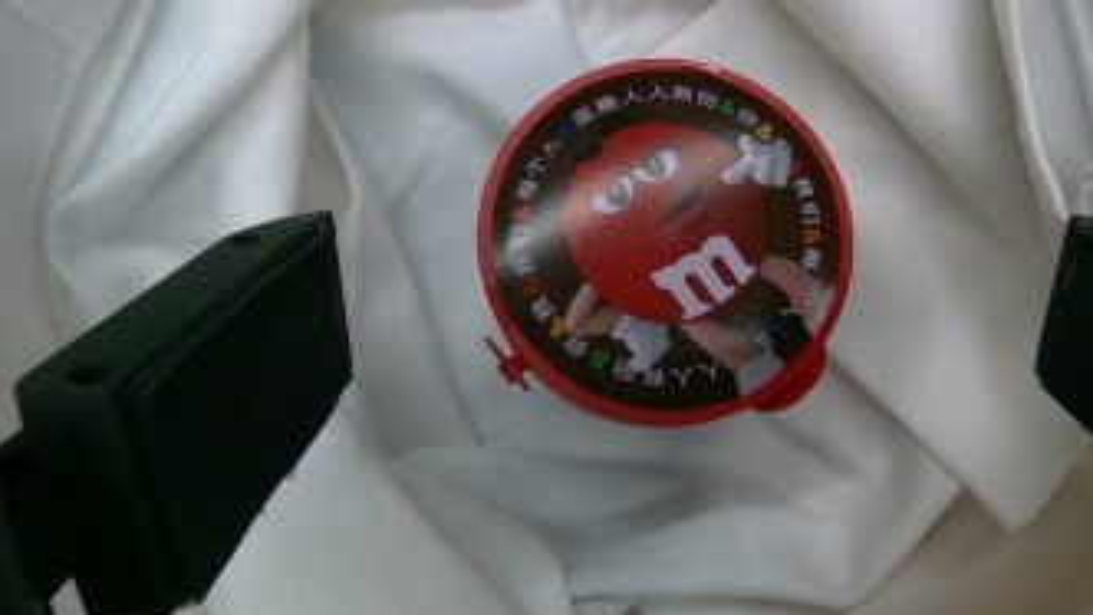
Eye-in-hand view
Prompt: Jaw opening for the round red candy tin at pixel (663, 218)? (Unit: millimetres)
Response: 63 mm wide.

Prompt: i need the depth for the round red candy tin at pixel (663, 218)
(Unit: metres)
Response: I'd say 0.119 m.

